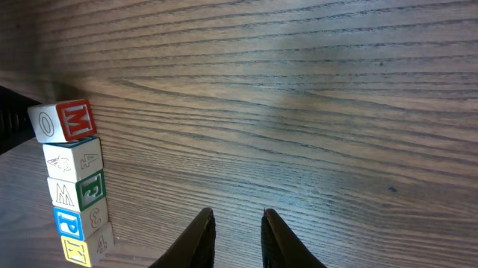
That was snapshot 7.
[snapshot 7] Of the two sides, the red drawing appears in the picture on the left.
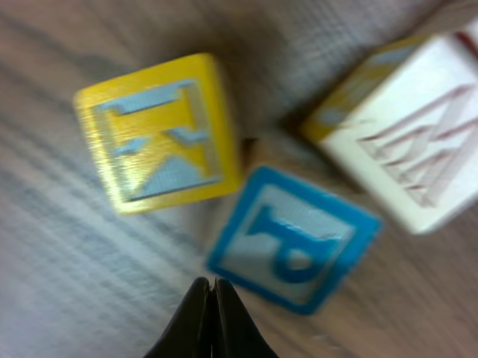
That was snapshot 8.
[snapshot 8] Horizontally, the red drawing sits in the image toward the right.
